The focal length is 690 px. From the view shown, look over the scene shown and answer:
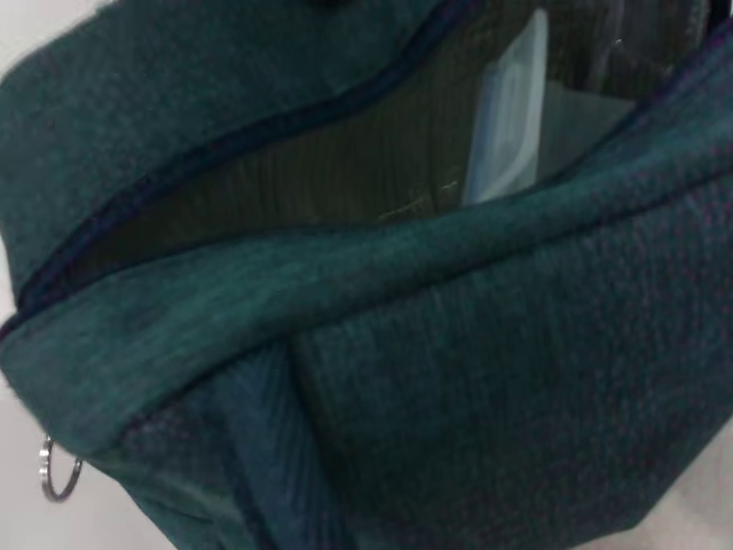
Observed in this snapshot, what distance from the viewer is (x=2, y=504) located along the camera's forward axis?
0.312 m
